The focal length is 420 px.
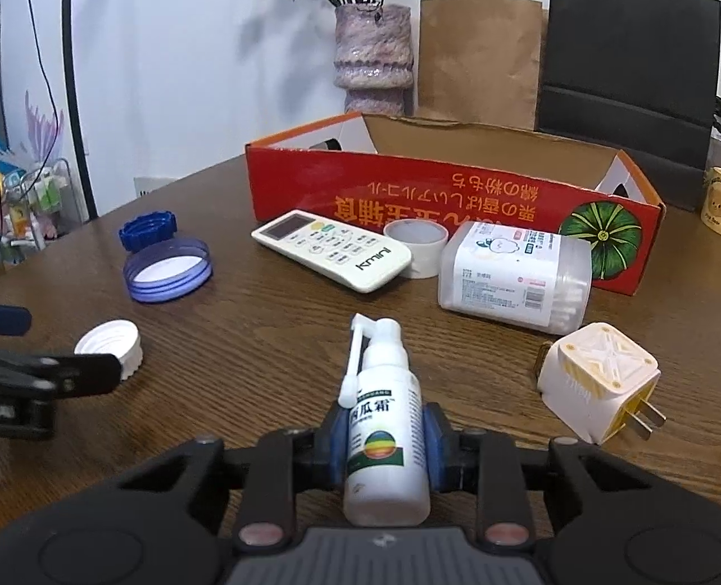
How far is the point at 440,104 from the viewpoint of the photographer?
622mm

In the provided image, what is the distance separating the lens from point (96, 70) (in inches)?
42.31

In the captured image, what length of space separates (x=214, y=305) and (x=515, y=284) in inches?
7.10

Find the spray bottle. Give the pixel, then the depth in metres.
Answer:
(385, 436), 0.117 metres

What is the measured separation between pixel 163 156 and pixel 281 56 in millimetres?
530

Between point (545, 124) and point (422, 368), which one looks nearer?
point (422, 368)

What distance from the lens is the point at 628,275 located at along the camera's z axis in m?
0.247

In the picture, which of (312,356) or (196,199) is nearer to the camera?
(312,356)

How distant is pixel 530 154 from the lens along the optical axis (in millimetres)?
439

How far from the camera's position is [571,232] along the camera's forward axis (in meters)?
0.252

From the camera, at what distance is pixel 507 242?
0.739ft

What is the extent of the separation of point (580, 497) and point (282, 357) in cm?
17.0

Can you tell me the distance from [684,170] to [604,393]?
0.496 metres

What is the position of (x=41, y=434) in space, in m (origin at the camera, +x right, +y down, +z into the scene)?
(-0.119, 0.050, 0.114)

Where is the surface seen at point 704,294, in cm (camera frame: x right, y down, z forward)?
(28.3, -0.3, 25.8)

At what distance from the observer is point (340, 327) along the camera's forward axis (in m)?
0.232

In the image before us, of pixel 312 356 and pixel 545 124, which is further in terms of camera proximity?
pixel 545 124

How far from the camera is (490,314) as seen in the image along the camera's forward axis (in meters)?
0.223
